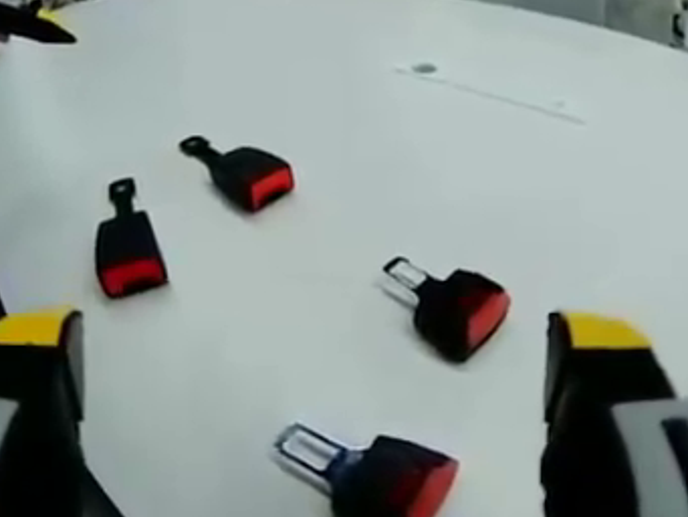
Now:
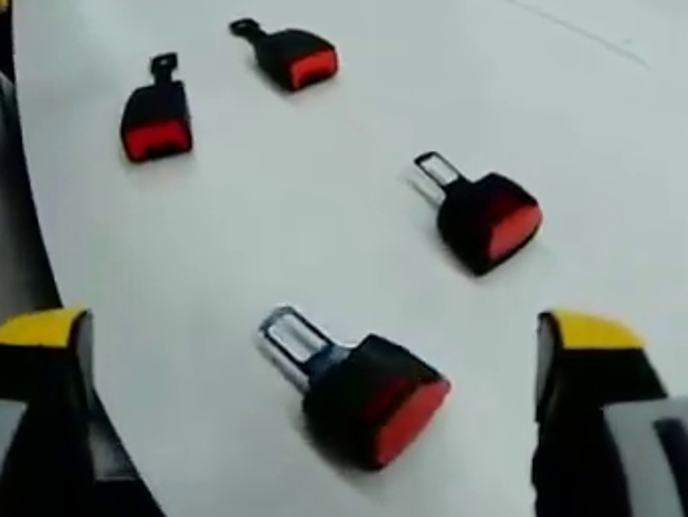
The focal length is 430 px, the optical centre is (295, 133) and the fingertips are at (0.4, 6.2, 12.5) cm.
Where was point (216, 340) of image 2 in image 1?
[233, 460]
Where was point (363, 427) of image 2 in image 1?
[392, 513]
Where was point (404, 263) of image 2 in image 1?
[390, 363]
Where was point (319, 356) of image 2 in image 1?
[336, 462]
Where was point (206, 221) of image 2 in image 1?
[196, 350]
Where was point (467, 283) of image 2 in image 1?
[451, 371]
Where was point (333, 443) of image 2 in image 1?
out of view
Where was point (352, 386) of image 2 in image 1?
[372, 482]
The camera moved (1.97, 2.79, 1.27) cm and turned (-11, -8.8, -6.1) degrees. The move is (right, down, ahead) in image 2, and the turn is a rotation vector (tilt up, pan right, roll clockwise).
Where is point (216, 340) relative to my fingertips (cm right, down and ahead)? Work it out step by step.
In image 1: (233, 460)
Lens distortion: too large to triangulate
Depth ~ 19.1 cm
Right of the camera ~ -3.9 cm
Down from the camera ~ 10.2 cm
From the fingertips = (right, down, depth) - fingertips = (-3.9, 10.2, 19.1) - (0.4, 6.2, 12.5) = (-4.3, 4.0, 6.6) cm
Between the fingers? no
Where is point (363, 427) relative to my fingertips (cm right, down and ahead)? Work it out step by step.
In image 1: (392, 513)
Lens distortion: large, but it has little effect on this depth
With the camera's turn undone = (392, 513) rotated by (11, 8.8, 6.1) degrees = (412, 407)
Disparity in x = 412 - 363 = 49 px
Pixels from centre = 412 - 295 = 117 px
Depth = (focal length * move right - pixels from centre * move ahead) / disparity = (430 * 1.97 - 117 * 1.27) / 49 = (847.1 - 148.59) / 49 = 698.51 / 49 = 14.3 cm
Right of the camera ~ 2.7 cm
Down from the camera ~ 12.0 cm
From the fingertips = (right, down, depth) - fingertips = (2.7, 12.0, 14.3) - (0.4, 6.2, 12.5) = (2.3, 5.8, 1.8) cm
Between the fingers? no
